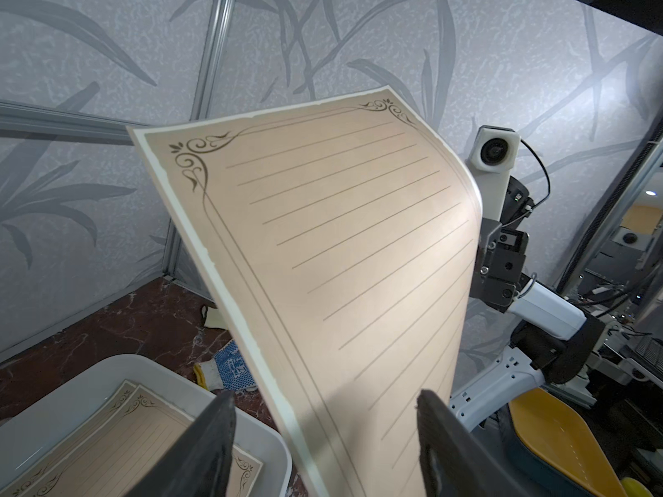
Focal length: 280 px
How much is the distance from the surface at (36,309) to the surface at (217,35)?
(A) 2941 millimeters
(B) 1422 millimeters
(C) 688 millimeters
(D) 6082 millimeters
C
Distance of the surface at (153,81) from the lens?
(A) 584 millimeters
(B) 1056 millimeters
A
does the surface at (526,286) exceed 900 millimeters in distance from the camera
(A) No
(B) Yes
A
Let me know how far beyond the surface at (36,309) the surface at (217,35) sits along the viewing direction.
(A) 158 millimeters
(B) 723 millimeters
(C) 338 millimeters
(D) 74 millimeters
A
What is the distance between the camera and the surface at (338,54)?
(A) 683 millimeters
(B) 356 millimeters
A
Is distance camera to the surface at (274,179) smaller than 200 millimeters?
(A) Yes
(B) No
A
